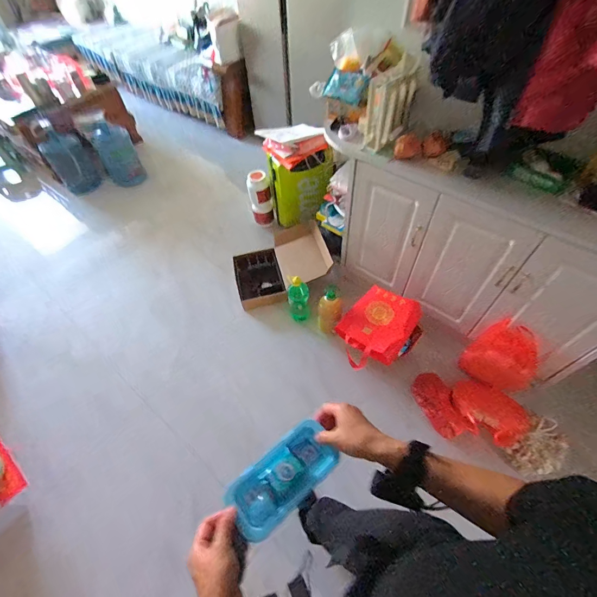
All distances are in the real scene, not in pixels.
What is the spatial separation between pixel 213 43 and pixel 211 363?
224.9cm

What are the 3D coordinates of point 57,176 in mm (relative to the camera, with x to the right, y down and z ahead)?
(-1689, -855, 2262)

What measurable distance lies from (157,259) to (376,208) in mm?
1445

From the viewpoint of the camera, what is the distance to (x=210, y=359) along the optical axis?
1.694m

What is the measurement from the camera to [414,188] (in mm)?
1215

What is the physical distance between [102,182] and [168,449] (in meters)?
1.949

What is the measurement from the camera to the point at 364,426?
1.548 ft

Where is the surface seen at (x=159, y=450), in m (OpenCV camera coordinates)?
(-0.624, 0.682, 1.445)

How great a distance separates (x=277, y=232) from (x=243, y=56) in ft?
4.570

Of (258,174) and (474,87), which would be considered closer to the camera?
(474,87)

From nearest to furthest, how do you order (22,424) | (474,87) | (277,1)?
(474,87) < (22,424) < (277,1)

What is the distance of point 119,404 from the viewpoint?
1.540m

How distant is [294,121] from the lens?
2.420 m

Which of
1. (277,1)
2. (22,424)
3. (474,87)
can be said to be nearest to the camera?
(474,87)

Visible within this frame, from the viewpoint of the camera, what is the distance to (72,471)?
1.300 meters

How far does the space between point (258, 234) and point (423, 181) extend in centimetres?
106.2

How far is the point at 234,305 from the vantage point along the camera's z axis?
1.779m

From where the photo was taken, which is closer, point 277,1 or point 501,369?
point 501,369

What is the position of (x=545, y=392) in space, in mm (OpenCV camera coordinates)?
(1074, 410, 1404)

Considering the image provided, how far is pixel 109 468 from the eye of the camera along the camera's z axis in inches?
53.30

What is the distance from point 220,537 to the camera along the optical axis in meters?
0.410

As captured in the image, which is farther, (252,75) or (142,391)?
(252,75)

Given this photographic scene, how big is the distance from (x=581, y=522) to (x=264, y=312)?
1535 millimetres
